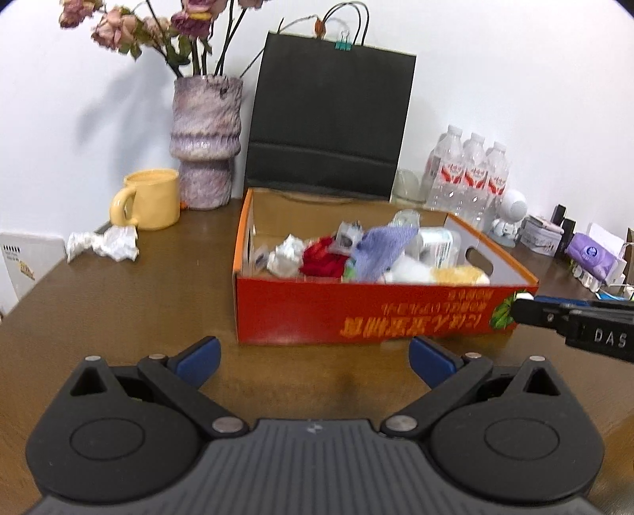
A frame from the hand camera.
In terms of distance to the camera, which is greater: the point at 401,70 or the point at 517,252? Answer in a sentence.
Of the point at 401,70 and the point at 517,252, the camera is farther from the point at 517,252.

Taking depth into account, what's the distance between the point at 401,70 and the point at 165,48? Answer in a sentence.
The point at 401,70 and the point at 165,48 sit about 0.391 m from each other.

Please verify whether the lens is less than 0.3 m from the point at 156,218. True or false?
False.

